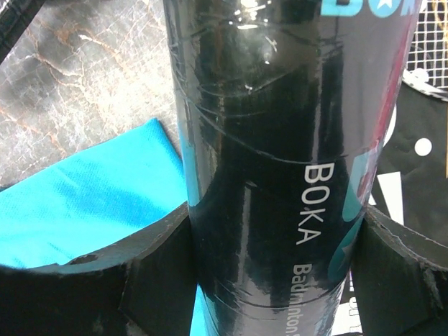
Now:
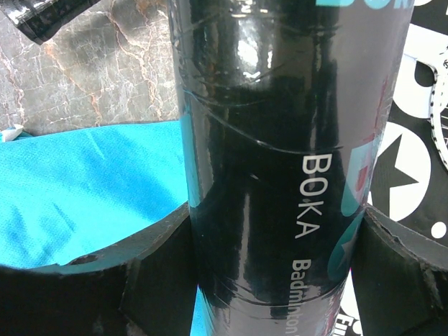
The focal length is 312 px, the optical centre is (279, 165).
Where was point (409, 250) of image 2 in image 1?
on the gripper
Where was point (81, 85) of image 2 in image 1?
[37, 129]
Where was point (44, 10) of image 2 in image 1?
out of view
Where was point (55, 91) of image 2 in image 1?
[15, 142]
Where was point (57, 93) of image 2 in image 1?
[18, 143]
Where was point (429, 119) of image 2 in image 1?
hidden
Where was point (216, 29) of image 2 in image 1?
moved
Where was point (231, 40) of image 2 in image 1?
moved
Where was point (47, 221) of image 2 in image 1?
[47, 259]
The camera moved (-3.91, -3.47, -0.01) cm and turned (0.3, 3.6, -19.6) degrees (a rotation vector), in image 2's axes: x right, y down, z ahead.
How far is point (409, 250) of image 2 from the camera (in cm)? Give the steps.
Same point in image 1: it moves with the camera, so can't triangulate
Depth ≈ 8.1 cm
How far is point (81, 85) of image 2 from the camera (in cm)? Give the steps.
Same point in image 1: (37, 129)
Lens distortion: small
Without the rotation = (37, 129) rotated by (-0.3, -3.6, 19.6) degrees = (32, 42)
Disparity in x = 32 − 81 = -49 px
Pixels from centre = 32 − 279 = -247 px
Depth = (focal length × move right − pixels from centre × move ahead) ÷ disparity = (312 × (-3.91) − (-247) × (-0.01)) ÷ (-49) = (-1219.92 − 2.47) ÷ (-49) = -1222.39 ÷ (-49) = 24.9 cm
